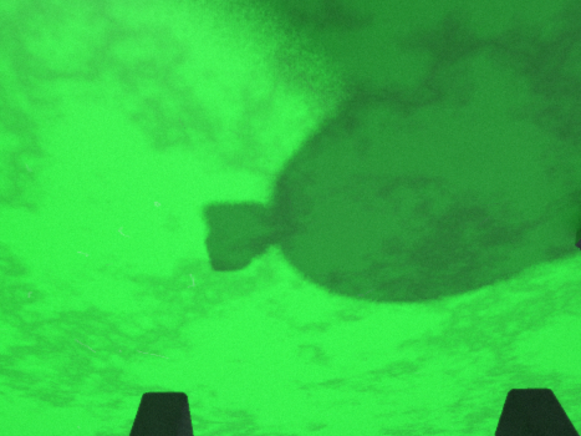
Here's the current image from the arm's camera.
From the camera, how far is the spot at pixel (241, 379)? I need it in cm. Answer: 19.4 cm
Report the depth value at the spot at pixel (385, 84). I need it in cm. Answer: 9.7 cm
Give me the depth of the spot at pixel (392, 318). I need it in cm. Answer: 16.3 cm
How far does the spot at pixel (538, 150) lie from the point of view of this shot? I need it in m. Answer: 0.111 m
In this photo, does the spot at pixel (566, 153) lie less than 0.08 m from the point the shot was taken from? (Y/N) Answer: N
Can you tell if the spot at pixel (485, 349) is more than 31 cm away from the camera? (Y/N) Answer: N
